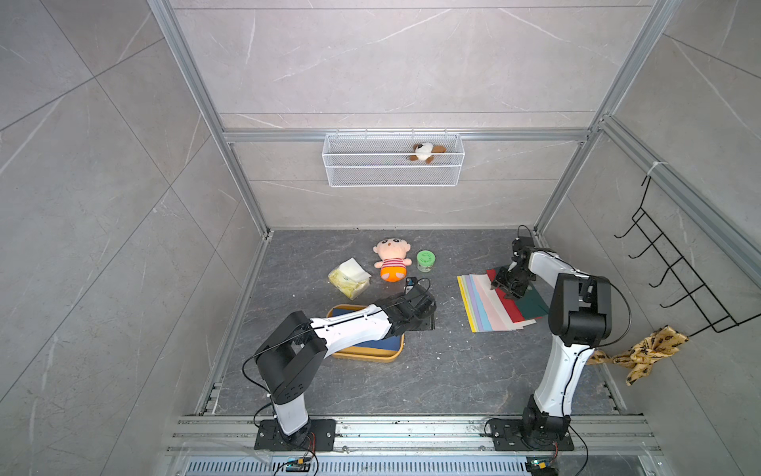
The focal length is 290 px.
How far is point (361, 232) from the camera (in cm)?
121.8
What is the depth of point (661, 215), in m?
0.731
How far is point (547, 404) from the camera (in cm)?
63.4
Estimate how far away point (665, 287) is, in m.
0.721
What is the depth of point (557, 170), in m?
1.056
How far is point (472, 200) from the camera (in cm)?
115.4
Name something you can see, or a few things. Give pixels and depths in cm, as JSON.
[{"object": "yellow plastic storage tray", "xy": [379, 350], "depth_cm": 86.5}, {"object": "blue sealed envelope", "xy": [392, 342], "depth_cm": 87.2}, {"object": "pink plush doll orange pants", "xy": [392, 250], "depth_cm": 105.0}, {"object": "white wire mesh basket", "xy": [413, 159], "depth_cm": 90.2}, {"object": "small brown white plush dog", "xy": [419, 148], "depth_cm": 89.3}, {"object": "aluminium mounting rail", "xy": [630, 434], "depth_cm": 76.1}]
